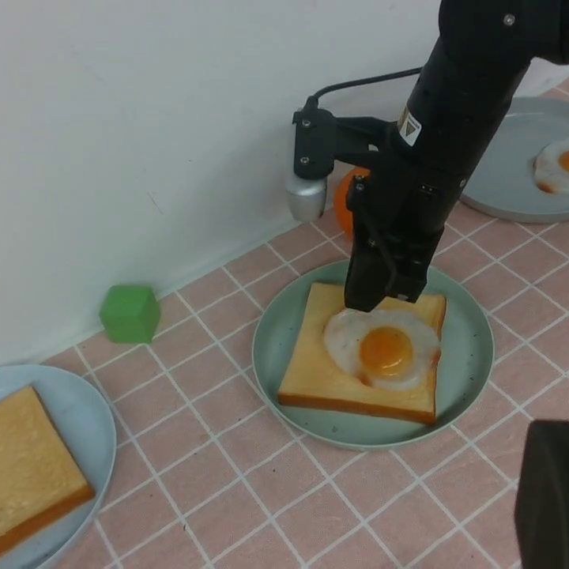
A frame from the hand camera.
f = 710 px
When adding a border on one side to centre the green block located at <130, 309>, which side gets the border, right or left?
Left
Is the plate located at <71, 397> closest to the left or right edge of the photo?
Left
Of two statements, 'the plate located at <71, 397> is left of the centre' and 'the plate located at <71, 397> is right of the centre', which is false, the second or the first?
The second
